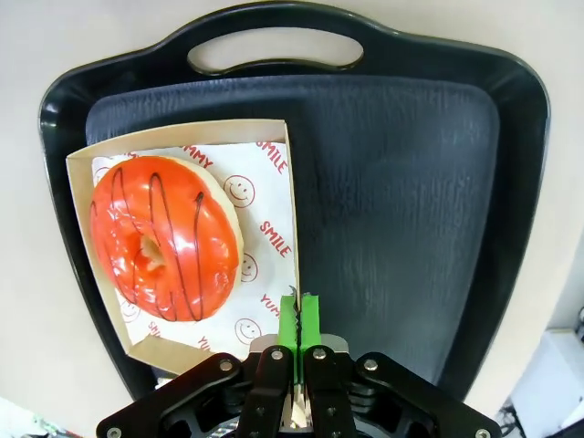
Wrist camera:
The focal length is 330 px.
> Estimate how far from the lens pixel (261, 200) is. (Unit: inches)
6.2 in
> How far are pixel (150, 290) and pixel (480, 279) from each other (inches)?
7.8 in
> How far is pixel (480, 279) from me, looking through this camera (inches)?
7.6 in
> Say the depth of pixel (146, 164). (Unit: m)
0.139 m
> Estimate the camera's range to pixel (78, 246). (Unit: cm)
19.0 cm
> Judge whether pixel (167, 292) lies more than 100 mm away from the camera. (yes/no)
yes
